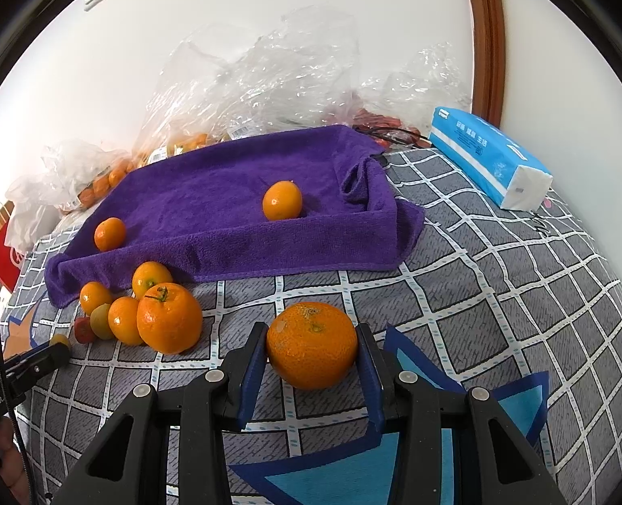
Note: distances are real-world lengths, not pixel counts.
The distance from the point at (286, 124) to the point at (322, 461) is 37 centimetres.
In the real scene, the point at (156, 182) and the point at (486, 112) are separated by 65 centimetres, point to point.
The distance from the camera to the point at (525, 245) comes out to 15 centimetres.
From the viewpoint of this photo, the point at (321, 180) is 25 centimetres away.
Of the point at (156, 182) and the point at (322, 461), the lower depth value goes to the point at (322, 461).
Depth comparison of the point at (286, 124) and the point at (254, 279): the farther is the point at (286, 124).
